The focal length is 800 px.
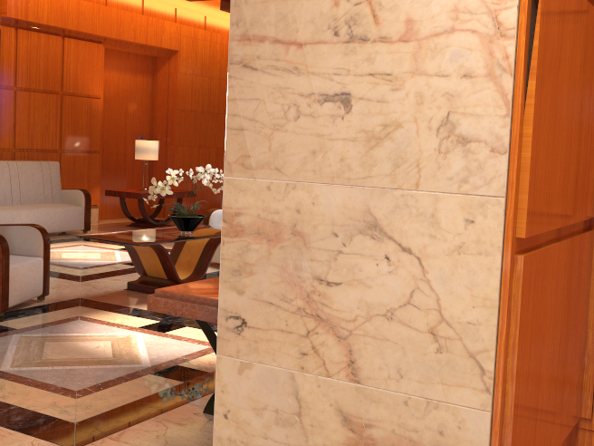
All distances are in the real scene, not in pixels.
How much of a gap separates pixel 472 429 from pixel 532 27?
45.3 inches

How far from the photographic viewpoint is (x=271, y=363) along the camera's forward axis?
8.53 ft

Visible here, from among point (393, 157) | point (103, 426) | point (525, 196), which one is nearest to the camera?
point (525, 196)

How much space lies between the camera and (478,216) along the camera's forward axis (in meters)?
2.22

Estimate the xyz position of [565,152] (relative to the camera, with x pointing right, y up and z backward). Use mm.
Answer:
(860, 225, -2559)

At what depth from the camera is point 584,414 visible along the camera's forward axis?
3198 millimetres

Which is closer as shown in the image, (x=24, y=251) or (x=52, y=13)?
(x=24, y=251)

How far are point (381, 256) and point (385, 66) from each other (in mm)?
556

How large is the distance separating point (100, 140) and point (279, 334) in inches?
387

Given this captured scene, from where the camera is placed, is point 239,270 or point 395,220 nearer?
point 395,220

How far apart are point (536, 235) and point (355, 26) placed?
32.7 inches

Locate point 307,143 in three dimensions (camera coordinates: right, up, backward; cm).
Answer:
(3, 25, -248)

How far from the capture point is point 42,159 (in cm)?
1090

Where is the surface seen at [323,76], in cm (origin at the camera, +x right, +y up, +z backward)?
(8, 45, -244)

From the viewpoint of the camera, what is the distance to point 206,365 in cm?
473

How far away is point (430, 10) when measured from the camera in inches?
88.7

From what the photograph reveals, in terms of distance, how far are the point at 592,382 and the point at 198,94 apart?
11.1 meters

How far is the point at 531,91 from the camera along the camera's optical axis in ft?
7.12

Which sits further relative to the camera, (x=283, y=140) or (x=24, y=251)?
(x=24, y=251)

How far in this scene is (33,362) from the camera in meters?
4.64

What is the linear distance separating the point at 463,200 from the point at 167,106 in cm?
1134

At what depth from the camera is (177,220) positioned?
697 centimetres

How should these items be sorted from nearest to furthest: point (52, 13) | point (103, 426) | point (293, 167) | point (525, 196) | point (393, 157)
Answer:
point (525, 196), point (393, 157), point (293, 167), point (103, 426), point (52, 13)
